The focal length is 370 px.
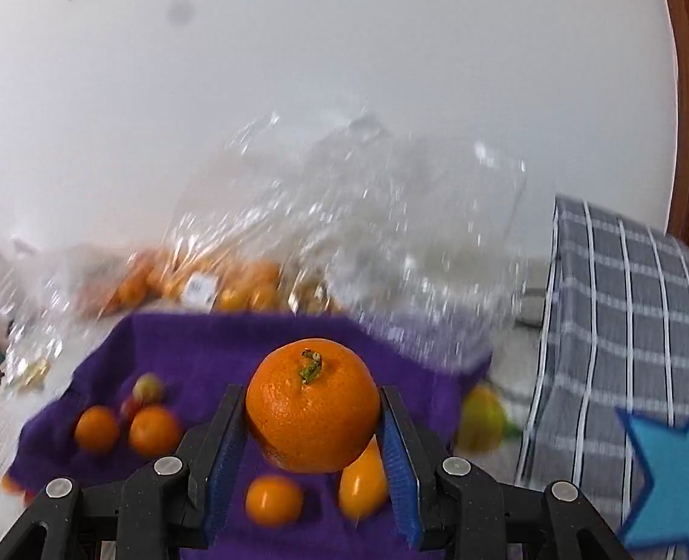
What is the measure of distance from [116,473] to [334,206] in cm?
32.0

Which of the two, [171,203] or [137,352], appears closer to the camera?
[137,352]

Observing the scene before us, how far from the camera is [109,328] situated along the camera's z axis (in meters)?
0.407

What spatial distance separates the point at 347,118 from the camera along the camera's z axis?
41.0 cm

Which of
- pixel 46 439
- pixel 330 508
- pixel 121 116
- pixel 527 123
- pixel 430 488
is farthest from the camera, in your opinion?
pixel 121 116

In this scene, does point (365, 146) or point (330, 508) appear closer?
point (330, 508)

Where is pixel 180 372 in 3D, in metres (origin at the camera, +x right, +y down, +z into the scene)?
(-0.157, 0.088, 0.326)

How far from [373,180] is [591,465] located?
29.5cm

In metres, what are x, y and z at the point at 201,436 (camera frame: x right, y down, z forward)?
(-0.037, 0.041, 0.086)

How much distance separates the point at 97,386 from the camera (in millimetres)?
288

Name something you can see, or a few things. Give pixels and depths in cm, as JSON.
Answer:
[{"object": "purple towel", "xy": [208, 349], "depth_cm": 34.5}, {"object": "mandarin", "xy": [313, 412], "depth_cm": 9.9}]

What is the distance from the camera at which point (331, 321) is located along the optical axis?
319 mm

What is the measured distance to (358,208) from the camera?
0.354 metres

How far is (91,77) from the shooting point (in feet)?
1.303

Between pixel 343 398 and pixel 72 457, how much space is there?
29.4cm

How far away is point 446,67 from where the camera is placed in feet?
1.191

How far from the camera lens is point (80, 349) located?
1.232 ft

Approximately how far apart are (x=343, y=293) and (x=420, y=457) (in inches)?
10.48
